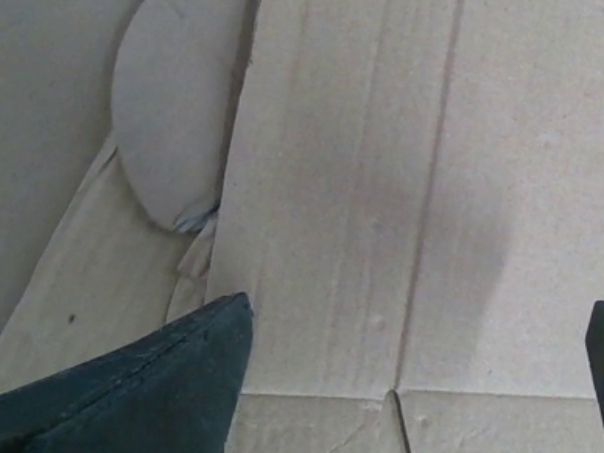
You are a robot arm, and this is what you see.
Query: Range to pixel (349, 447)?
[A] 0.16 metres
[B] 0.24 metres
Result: [A] 0.16 metres
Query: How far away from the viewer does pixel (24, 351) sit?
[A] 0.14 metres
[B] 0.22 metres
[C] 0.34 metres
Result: [A] 0.14 metres
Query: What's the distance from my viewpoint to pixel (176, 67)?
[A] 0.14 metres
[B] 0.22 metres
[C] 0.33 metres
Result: [A] 0.14 metres
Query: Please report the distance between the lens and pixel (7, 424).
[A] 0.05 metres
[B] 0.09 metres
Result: [B] 0.09 metres
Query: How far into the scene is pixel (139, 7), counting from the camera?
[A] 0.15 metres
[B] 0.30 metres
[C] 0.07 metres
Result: [A] 0.15 metres
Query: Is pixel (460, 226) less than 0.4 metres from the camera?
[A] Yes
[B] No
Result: [A] Yes
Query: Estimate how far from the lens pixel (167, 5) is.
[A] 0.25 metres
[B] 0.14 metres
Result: [B] 0.14 metres
